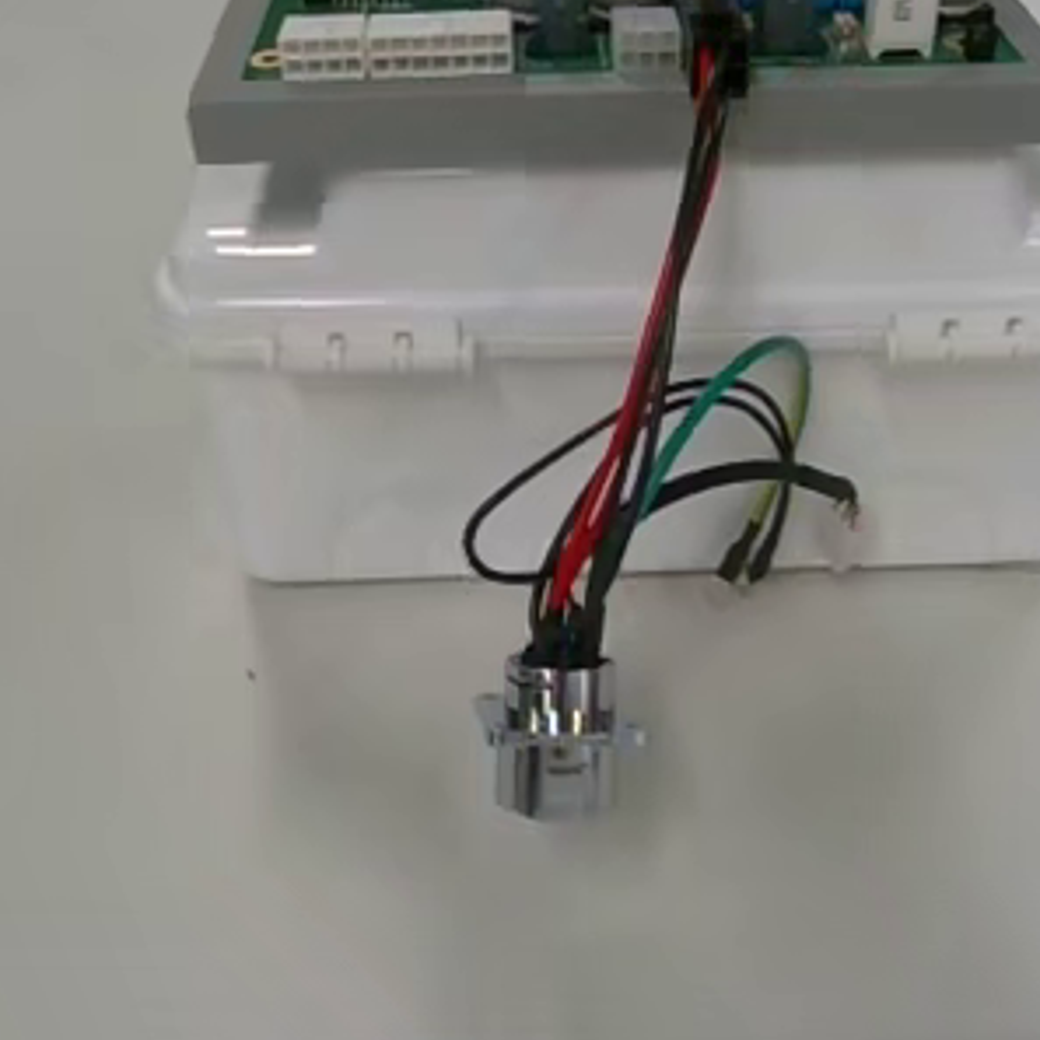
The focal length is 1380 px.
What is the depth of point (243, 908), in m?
0.31
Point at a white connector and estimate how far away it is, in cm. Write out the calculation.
Position in the image: (442, 43)
Edge pixels: (365, 45), (512, 40)
Size in the image = √((512 - 365)² + (45 - 40)²) = 147 px
Actual size ≈ 3.2 cm
Depth = focal length · actual size / size in the image = 1380 · 3.2 / 147 = 30.0 cm
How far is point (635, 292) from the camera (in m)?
0.33
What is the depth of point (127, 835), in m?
0.32
